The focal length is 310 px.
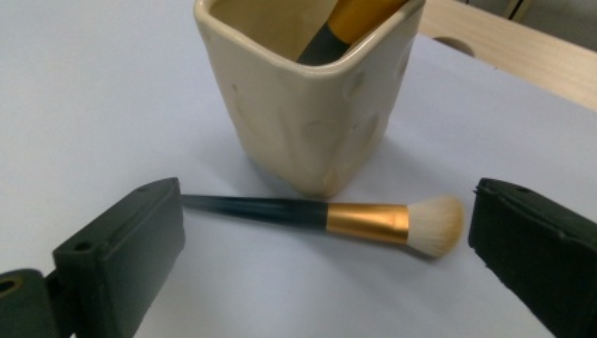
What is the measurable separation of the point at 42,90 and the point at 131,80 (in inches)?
3.08

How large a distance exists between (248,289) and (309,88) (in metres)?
0.121

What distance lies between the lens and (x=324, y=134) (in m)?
0.134

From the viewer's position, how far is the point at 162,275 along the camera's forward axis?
3.12 inches

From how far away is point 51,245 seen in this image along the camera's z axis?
19.4 cm

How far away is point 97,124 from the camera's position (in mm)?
243

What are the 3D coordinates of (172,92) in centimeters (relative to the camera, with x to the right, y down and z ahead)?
(-10.6, -6.4, 25.7)

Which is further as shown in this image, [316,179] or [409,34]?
[316,179]

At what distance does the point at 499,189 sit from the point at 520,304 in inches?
5.23

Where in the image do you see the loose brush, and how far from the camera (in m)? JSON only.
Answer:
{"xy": [331, 217], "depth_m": 0.179}

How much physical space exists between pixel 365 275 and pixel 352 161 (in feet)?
0.216

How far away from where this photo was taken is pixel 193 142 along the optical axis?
0.229m

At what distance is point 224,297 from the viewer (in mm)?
173

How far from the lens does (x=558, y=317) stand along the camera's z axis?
0.199ft

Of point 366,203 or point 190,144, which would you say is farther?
point 190,144

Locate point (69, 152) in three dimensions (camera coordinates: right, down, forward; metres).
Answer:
(-0.173, -0.012, 0.231)

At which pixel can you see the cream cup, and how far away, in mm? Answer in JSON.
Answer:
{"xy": [310, 114], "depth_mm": 124}

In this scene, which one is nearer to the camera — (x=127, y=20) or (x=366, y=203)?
(x=366, y=203)

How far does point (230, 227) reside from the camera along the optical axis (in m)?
0.194
